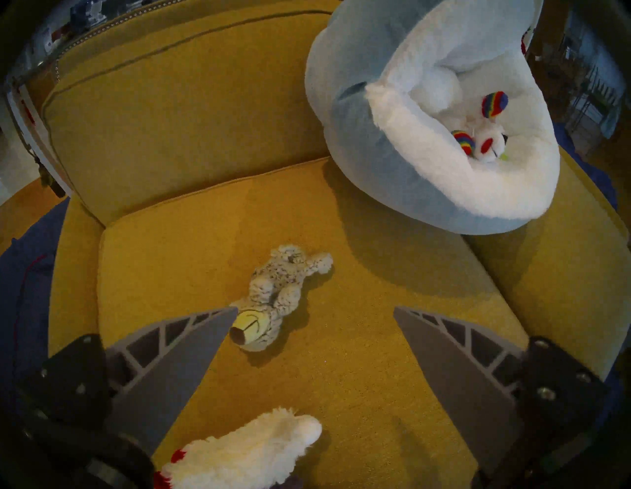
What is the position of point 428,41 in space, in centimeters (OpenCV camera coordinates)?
(8.9, -15.9, 15.8)

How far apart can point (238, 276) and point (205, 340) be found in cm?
22.3

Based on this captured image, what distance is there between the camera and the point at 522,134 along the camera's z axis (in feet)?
1.100

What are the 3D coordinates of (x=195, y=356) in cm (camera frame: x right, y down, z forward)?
(-4.4, 4.2, 8.4)

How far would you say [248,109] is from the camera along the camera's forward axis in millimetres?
378

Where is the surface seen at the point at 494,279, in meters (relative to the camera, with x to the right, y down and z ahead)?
(0.308, 0.061, 0.380)

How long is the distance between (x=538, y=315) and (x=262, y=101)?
0.574m

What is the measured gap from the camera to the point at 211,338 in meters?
0.093

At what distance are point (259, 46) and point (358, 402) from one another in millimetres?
521

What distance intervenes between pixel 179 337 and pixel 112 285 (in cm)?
34.1

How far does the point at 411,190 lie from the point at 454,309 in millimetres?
186

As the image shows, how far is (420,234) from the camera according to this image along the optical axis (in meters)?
0.357

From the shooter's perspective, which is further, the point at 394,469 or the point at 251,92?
the point at 251,92

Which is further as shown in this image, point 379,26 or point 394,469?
point 394,469

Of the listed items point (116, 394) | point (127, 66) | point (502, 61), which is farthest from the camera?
point (502, 61)

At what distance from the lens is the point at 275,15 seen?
34.7 centimetres

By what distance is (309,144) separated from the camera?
437 millimetres

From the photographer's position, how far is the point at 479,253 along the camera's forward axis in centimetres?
39.9

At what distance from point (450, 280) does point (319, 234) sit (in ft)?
0.646

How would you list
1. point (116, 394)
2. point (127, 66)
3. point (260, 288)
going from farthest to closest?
1. point (127, 66)
2. point (260, 288)
3. point (116, 394)

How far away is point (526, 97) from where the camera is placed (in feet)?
1.149

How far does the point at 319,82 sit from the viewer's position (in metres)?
0.223

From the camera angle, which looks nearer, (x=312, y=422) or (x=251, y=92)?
(x=312, y=422)
